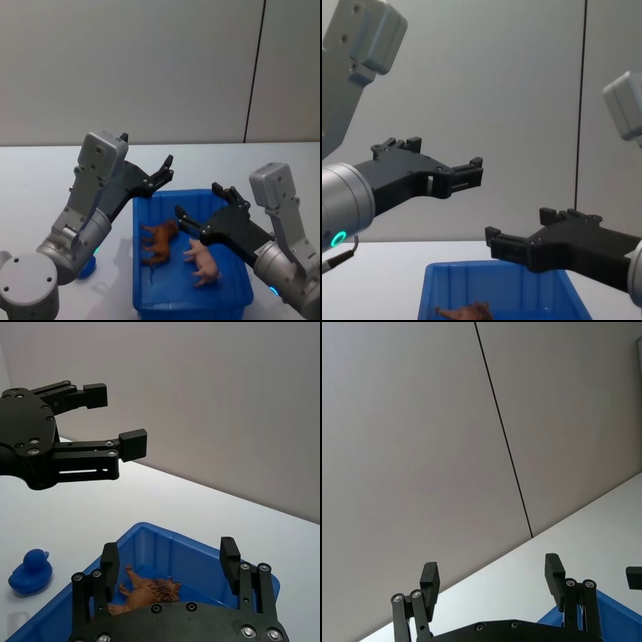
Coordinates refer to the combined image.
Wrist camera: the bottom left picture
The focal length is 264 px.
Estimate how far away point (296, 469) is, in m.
0.452
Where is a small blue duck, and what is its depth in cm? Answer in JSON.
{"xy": [30, 571], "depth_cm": 32.5}
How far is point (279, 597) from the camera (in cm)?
33.3
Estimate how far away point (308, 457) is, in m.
0.434
